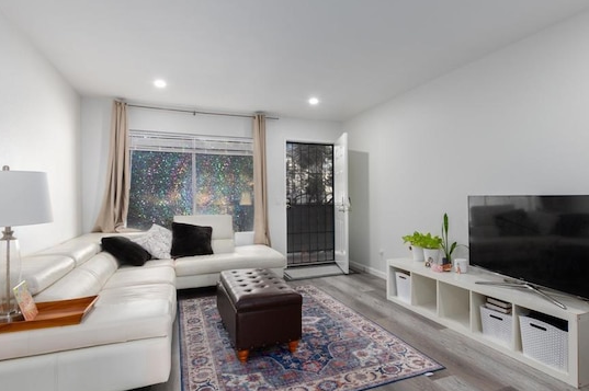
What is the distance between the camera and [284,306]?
2.46m

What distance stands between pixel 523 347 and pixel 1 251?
329cm

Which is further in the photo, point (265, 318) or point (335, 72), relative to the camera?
point (335, 72)

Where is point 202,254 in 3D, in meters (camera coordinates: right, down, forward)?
(-1.18, 0.76, 4.38)

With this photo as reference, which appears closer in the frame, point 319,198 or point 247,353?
point 247,353

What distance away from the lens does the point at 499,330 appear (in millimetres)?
2452

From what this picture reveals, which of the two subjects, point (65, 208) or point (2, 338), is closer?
point (2, 338)

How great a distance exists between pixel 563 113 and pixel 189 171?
4625 millimetres

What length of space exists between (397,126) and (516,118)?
1695 mm

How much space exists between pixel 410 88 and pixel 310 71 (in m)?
1.36

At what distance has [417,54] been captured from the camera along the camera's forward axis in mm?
3089

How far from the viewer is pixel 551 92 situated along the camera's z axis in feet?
8.25

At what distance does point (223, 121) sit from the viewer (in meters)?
5.31

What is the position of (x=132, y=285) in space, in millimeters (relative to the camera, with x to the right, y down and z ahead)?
(-1341, 748, 2866)

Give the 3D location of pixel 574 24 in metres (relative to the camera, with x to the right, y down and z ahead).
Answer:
(2.11, -1.29, 2.36)

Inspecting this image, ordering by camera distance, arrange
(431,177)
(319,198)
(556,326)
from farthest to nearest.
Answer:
(319,198) → (431,177) → (556,326)

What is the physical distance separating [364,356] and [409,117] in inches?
116

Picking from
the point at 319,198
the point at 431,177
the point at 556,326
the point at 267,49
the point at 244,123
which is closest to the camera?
the point at 556,326

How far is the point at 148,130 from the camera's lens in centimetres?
498

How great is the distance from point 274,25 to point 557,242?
8.64 feet

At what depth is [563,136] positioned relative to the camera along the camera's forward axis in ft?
7.98

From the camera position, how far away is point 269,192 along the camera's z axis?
5.44 metres

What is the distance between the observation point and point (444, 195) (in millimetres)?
3573
